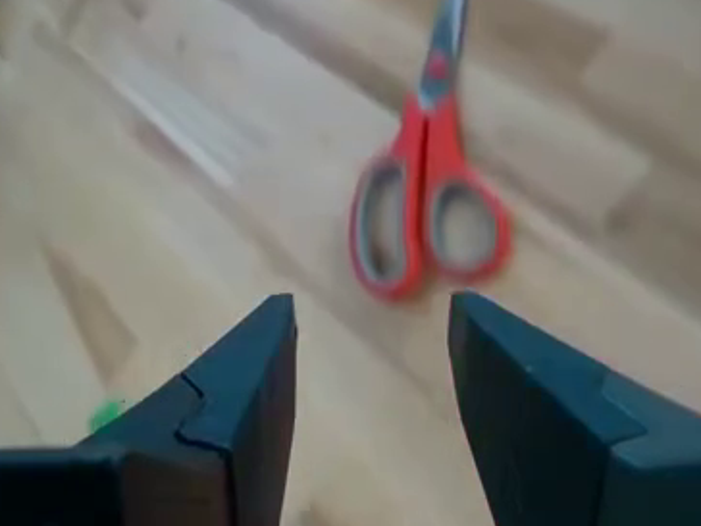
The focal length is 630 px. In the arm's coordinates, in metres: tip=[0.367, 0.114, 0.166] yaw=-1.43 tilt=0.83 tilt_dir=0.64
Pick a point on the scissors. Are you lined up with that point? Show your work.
Scissors: at (426, 193)
Spot straight below the gripper: (543, 386)
Gap right in the image ≈ -0.042 m
Gap up in the image ≈ 0.089 m
Image right, in the arm's axes = (cos(yaw), sin(yaw)) = (cos(-1.43), sin(-1.43)) = (0.140, -0.990)
Image up, in the arm's axes = (-sin(yaw), cos(yaw)) = (0.990, 0.140)
Move = gap right × image right + gap up × image up = -0.042 × (0.140, -0.990) + 0.089 × (0.990, 0.140) = (0.082, 0.054) m
Goal = tip + move = (0.367, 0.114) + (0.082, 0.054) = (0.449, 0.168) m
Distance to move = √(0.082² + 0.054²) = 0.098 m
Lined up (within 0.02 m)? 0.098 ≥ 0.02, so no
